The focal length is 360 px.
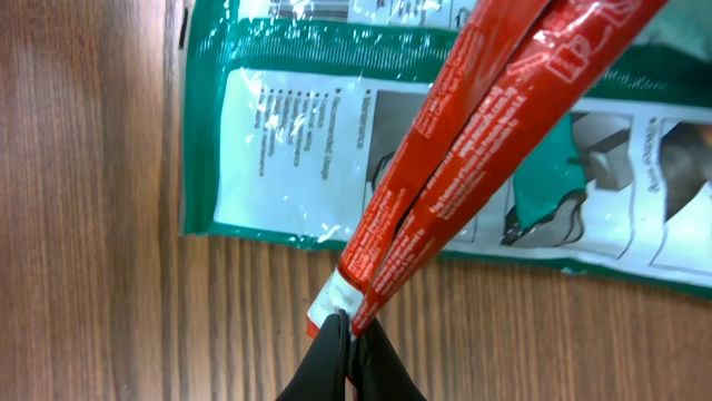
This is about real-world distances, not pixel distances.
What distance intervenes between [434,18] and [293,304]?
4.78 inches

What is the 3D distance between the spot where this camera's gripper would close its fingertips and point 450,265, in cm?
5.8

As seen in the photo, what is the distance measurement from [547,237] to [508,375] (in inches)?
2.18

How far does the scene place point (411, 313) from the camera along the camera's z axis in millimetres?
139

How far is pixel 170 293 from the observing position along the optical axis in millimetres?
155

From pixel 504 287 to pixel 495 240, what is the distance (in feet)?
0.080

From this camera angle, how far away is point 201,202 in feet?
0.474

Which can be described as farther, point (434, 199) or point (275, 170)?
point (275, 170)

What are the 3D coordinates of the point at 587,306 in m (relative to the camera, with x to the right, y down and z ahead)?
(0.086, 0.039, 0.130)

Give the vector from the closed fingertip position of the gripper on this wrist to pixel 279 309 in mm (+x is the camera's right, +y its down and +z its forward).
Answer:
(-29, 10, 53)

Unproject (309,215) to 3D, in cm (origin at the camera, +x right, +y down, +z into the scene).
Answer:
(-1.6, 0.6, 13.7)

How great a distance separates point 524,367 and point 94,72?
8.71 inches

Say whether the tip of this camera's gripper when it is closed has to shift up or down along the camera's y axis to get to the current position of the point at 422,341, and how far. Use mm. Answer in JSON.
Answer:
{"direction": "down", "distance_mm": 20}

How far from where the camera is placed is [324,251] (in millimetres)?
146

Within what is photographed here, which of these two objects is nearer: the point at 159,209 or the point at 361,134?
the point at 361,134

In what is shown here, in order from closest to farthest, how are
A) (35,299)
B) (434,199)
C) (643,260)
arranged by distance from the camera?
(434,199) → (643,260) → (35,299)

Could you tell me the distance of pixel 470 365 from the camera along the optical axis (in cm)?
13.6

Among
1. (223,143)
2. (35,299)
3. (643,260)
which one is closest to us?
(643,260)

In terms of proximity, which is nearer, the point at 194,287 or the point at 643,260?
the point at 643,260

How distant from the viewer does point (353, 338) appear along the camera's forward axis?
0.271 feet

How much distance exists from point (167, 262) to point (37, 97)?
0.337 ft

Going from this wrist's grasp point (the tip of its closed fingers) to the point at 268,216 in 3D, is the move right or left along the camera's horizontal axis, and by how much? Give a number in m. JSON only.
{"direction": "left", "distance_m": 0.032}

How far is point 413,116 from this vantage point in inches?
5.05

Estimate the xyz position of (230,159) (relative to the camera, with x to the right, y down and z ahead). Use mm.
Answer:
(-48, -16, 143)

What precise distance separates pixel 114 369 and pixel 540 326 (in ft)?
0.587

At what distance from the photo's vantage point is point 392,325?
0.461 ft

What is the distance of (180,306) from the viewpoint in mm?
154
